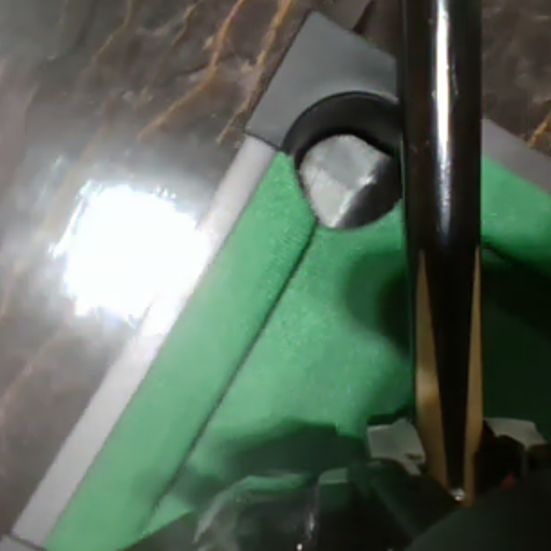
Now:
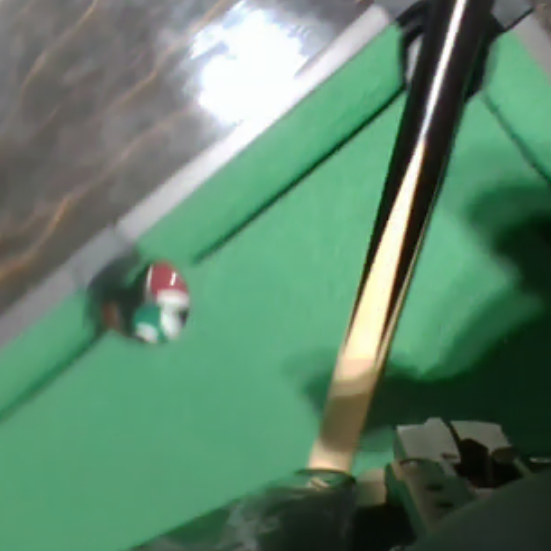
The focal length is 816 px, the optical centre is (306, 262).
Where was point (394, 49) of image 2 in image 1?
[291, 181]
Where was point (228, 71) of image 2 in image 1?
[99, 263]
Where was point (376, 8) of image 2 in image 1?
[251, 142]
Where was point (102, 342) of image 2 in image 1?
out of view
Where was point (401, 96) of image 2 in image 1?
[318, 233]
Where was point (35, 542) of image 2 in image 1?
out of view
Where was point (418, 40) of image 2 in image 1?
[310, 161]
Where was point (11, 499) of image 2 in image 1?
out of view
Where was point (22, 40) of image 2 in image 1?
out of view
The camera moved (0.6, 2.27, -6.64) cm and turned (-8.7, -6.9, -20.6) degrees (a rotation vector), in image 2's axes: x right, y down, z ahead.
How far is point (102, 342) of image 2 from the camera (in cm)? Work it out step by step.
In image 1: out of view, so can't triangulate
Depth: about 31.6 cm
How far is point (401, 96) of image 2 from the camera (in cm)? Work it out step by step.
In image 1: (318, 233)
Lens distortion: small
Without the rotation = (318, 233) rotated by (8.7, 6.9, 20.6) degrees = (448, 133)
Shift in x = 448 - 401 = 47 px
Pixels from centre = 448 - 306 = 142 px
Depth = (focal length * move right - pixels from centre * move ahead) / shift = (816 * 0.6 - 142 * (-6.64)) / 47 = (489.6 - (-942.88)) / 47 = 1432.48 / 47 = 30.5 cm
